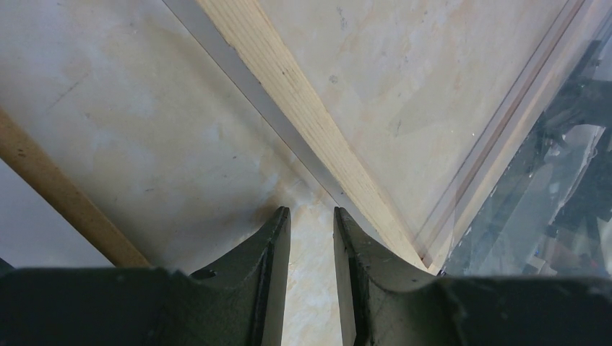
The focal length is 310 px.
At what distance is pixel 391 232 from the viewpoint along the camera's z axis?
0.616 feet

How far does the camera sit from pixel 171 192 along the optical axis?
11.3 cm

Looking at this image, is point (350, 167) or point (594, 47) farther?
point (594, 47)

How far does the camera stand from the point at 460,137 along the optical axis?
0.264 m

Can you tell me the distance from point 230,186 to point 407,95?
12.4 cm

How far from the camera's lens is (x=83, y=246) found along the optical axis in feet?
0.304

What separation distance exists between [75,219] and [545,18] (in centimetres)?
40.7

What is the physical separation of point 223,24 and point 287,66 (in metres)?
0.024

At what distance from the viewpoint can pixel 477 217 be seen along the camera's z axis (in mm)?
379

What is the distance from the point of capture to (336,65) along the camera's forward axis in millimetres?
144

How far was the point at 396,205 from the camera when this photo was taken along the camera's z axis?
22.9 centimetres

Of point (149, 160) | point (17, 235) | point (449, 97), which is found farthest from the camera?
point (449, 97)

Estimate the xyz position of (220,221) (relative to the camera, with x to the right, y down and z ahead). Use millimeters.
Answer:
(-36, 20, 131)

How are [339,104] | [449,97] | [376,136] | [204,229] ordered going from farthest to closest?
[449,97] → [376,136] → [339,104] → [204,229]

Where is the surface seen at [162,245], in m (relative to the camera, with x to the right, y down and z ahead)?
(-0.054, 0.027, 0.117)

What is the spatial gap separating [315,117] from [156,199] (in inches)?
2.52

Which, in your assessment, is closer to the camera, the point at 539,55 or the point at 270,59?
the point at 270,59

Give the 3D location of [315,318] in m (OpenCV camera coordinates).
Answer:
(0.006, 0.097, 0.207)

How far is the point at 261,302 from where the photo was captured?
6.8cm

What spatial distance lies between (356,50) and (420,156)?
10.9cm

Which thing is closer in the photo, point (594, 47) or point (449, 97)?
point (449, 97)

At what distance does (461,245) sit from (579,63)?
327 mm

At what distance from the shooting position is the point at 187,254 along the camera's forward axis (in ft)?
0.411
